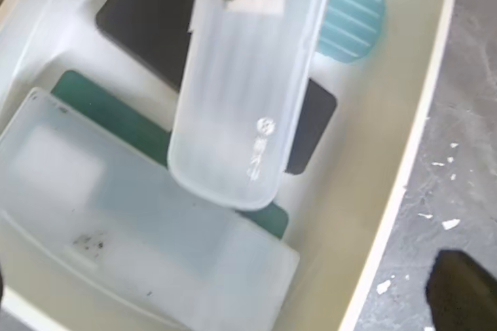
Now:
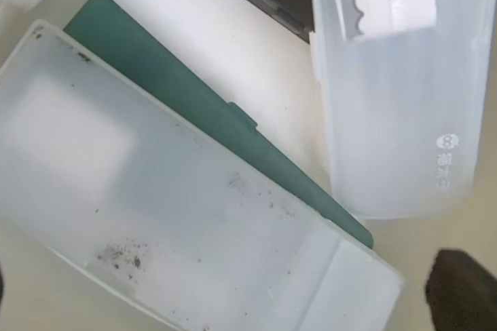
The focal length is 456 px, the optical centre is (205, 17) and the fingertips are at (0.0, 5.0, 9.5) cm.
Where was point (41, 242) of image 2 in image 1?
[37, 235]
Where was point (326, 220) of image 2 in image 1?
[238, 214]
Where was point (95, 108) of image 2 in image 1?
[75, 146]
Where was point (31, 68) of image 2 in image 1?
[30, 120]
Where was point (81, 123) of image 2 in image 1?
[66, 156]
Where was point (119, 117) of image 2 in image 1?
[92, 151]
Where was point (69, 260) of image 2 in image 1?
[52, 254]
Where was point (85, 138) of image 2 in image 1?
[69, 167]
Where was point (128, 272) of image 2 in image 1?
[94, 252]
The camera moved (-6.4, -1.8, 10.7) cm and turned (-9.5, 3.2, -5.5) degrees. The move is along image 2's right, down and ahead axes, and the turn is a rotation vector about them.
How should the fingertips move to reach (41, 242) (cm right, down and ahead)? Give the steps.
In image 1: (37, 235)
Lens distortion: small
With the camera's turn undone = (37, 235) rotated by (9.5, -3.2, 5.5) degrees = (2, 135)
Parallax in y = 135 - 242 = -107 px
Pixels from centre = 135 - 17 = 118 px
Depth = (focal length * move down - pixels from centre * move ahead) / parallax = (456 * (-1.8) - 118 * 10.7) / (-107) = (-820.8 - 1262.6) / (-107) = -2083.4 / (-107) = 19.5 cm
Right of the camera ≈ -7.0 cm
Down from the camera ≈ 9.0 cm
Offset = (right, down, depth) - fingertips = (-7.0, 9.0, 19.5) - (0.0, 5.0, 9.5) = (-7.0, 4.0, 10.0) cm
Would the fingertips close on that exact spot? no
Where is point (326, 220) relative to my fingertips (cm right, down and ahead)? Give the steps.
In image 1: (238, 214)
Lens distortion: small
With the camera's turn undone = (238, 214) rotated by (9.5, -3.2, 5.5) degrees = (197, 130)
Parallax in x = 197 - 326 = -129 px
Pixels from centre = 197 - 205 = -8 px
Depth = (focal length * move right - pixels from centre * move ahead) / parallax = (456 * (-6.4) - (-8) * 10.7) / (-129) = (-2918.4 - (-85.6)) / (-129) = -2832.8 / (-129) = 22.0 cm
Right of the camera ≈ 5.8 cm
Down from the camera ≈ 9.1 cm
Offset = (right, down, depth) - fingertips = (5.8, 9.1, 22.0) - (0.0, 5.0, 9.5) = (5.8, 4.1, 12.5) cm
Would the fingertips close on that exact spot? no
